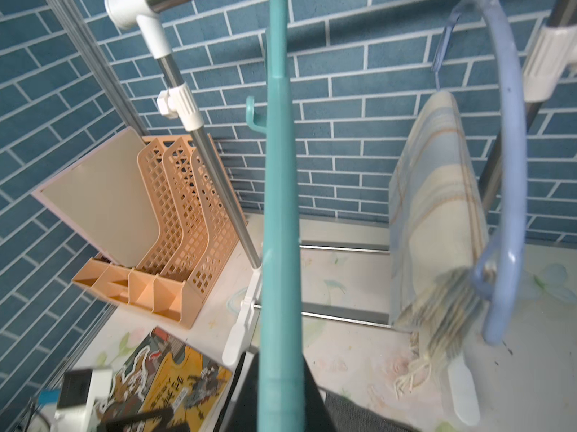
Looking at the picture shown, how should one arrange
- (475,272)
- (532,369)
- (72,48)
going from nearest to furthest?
(475,272)
(532,369)
(72,48)

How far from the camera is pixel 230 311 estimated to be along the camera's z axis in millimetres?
543

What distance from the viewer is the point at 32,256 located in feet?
1.606

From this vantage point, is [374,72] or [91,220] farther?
[91,220]

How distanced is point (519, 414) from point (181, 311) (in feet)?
1.926

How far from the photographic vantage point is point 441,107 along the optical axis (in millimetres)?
321

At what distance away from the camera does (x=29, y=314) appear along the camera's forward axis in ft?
1.613

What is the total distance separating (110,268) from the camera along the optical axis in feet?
1.854

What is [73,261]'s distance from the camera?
0.564 m

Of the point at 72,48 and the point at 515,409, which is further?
the point at 72,48

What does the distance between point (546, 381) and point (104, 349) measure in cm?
83.7

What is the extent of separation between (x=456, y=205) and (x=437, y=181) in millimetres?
40

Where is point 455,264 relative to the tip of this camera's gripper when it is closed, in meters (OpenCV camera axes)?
(0.138, -0.017, 0.109)

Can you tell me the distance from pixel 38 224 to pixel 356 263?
719mm

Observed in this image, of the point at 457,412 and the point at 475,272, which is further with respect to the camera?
the point at 457,412

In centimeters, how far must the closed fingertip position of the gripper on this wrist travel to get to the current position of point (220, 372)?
44.3

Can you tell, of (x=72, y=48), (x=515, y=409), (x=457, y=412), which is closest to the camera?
(x=457, y=412)

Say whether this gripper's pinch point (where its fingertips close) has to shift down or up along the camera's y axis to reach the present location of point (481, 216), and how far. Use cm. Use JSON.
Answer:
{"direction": "up", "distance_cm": 5.3}

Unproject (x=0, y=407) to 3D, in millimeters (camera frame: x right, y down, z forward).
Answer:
(-607, 376, 459)

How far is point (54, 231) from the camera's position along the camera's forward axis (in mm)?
522

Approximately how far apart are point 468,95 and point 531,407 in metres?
0.459

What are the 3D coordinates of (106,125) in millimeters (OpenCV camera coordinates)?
(-479, -222, 615)

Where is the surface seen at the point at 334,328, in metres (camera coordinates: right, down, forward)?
(0.092, 0.212, 0.492)

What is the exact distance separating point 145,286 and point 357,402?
501 millimetres

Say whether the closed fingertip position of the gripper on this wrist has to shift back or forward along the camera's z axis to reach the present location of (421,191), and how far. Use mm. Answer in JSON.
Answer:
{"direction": "forward", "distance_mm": 195}

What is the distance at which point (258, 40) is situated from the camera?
461 mm

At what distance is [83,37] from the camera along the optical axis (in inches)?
21.05
